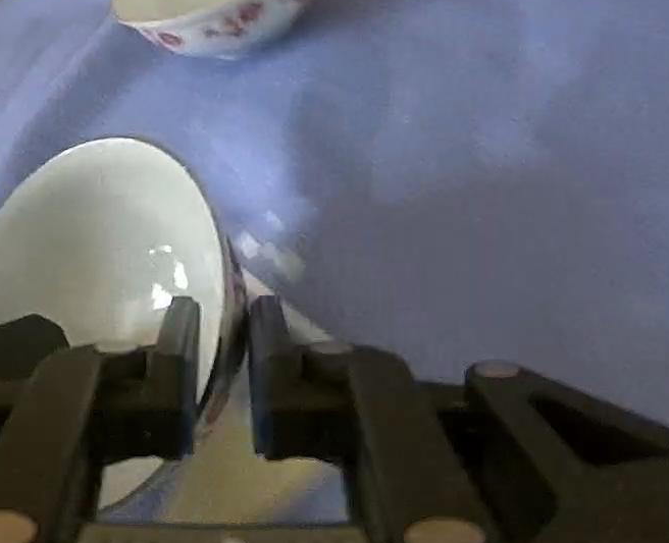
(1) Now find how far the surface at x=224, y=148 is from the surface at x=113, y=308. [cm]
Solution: Roughly 10.8 cm.
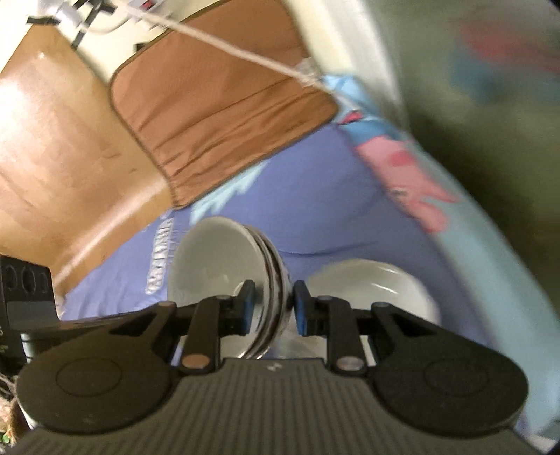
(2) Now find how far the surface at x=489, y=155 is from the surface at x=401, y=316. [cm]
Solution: Roughly 37.5 cm.
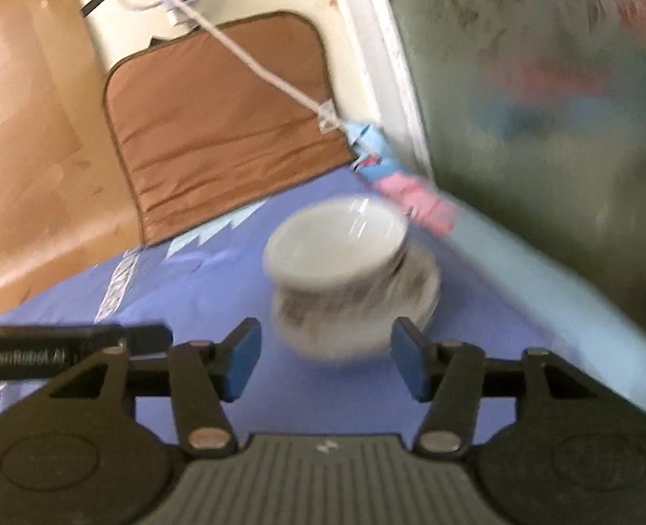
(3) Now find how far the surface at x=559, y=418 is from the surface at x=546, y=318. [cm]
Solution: Roughly 19.8 cm.
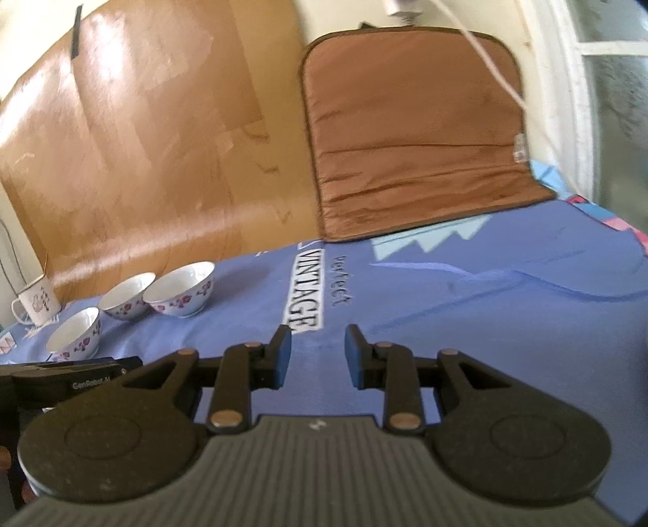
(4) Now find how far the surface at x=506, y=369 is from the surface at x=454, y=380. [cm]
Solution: Roughly 11.7 cm.
